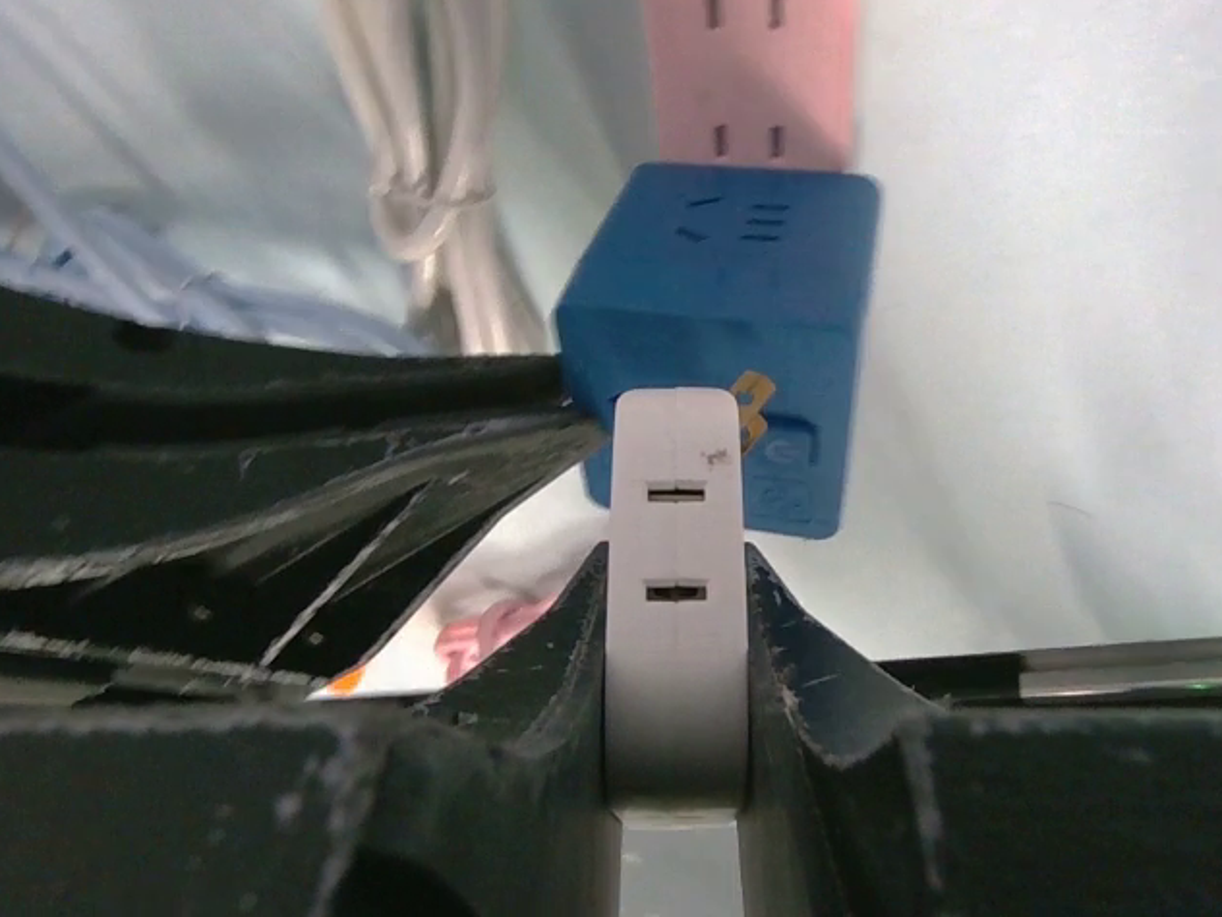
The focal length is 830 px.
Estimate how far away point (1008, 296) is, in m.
0.229
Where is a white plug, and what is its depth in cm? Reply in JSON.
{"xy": [677, 589], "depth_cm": 10.0}
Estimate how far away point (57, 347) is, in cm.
12.8
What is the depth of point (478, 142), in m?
0.208
